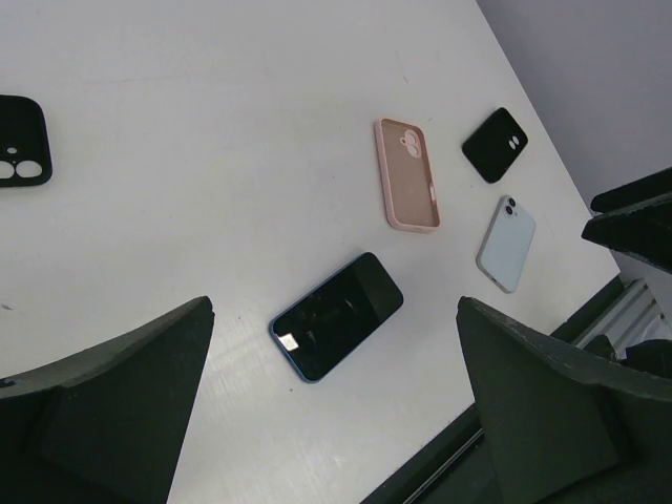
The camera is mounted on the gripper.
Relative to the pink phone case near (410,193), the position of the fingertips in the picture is lower.
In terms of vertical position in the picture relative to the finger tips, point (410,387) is further down.
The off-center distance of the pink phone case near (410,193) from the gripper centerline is 9 cm to the right.
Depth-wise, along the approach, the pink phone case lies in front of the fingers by 31 cm.
